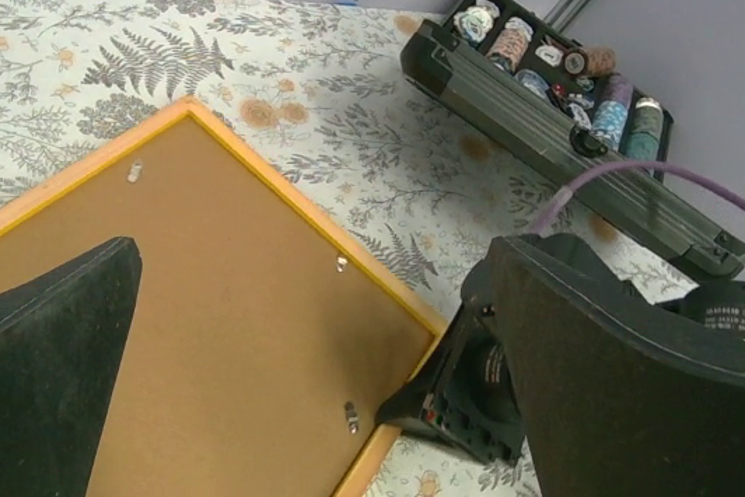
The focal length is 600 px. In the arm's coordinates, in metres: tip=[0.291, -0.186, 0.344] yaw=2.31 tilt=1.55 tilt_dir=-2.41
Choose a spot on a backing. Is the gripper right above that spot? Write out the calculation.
Backing: at (247, 301)
Spot straight below the gripper: (138, 488)
Gap right in the image ≈ 0.060 m
Gap up in the image ≈ 0.142 m
Image right, in the arm's axes = (cos(yaw), sin(yaw)) = (cos(2.31), sin(2.31)) = (-0.674, 0.739)
Image up, in the arm's axes = (-sin(yaw), cos(yaw)) = (-0.739, -0.674)
Move = gap right · image right + gap up · image up = 0.060 · (-0.674, 0.739) + 0.142 · (-0.739, -0.674) = (-0.145, -0.051) m
Target = tip + move = (0.291, -0.186) + (-0.145, -0.051) = (0.146, -0.237) m
Distance to move = √((-0.145)² + (-0.051)²) = 0.154 m
Lined up (within 0.02 m)? 0.154 ≥ 0.02, so no
